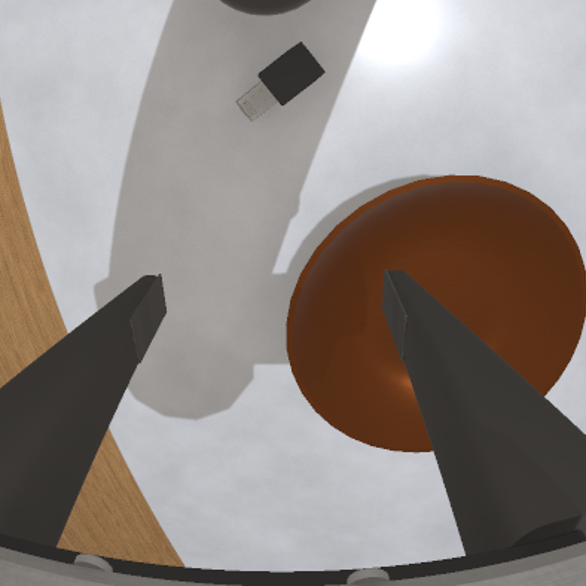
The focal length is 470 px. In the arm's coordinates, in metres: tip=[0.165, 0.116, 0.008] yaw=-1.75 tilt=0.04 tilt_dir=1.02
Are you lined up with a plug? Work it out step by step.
Plug: pixel (281, 81)
Where the gripper would land: (285, 228)
Offset right in the image ≈ 0.002 m
Offset up in the image ≈ 0.069 m
Image right, in the arm's axes = (cos(yaw), sin(yaw)) = (cos(-1.75), sin(-1.75)) = (-0.178, -0.984)
Image up, in the arm's axes = (-sin(yaw), cos(yaw)) = (0.984, -0.178)
Move = offset right · image right + offset up · image up = 0.002 · (-0.178, -0.984) + 0.069 · (0.984, -0.178) = (0.068, -0.014) m
Target = tip + move = (0.165, 0.116) + (0.068, -0.014) = (0.233, 0.102) m
Length of the move = √(0.068² + (-0.014)²) = 0.069 m
Lined up (within 0.02 m)? 0.069 ≥ 0.02, so no
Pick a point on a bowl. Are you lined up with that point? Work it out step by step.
Bowl: pixel (464, 265)
Where the gripper would land: (285, 228)
Offset right in the image ≈ 0.090 m
Offset up in the image ≈ -0.019 m
Image right, in the arm's axes = (cos(yaw), sin(yaw)) = (cos(-1.75), sin(-1.75)) = (-0.178, -0.984)
Image up, in the arm's axes = (-sin(yaw), cos(yaw)) = (0.984, -0.178)
Move = offset right · image right + offset up · image up = 0.090 · (-0.178, -0.984) + (-0.019) · (0.984, -0.178) = (-0.035, -0.085) m
Target = tip + move = (0.165, 0.116) + (-0.035, -0.085) = (0.130, 0.031) m
Length of the move = √((-0.035)² + (-0.085)²) = 0.092 m
Lined up (within 0.02 m)? 0.092 ≥ 0.02, so no
